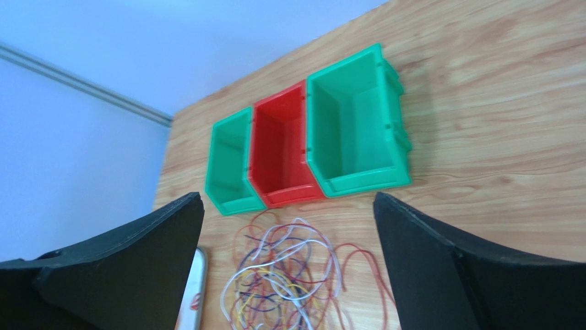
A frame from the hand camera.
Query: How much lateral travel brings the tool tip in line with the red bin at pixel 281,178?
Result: 1.3 cm left
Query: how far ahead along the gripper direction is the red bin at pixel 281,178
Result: 23.4 cm
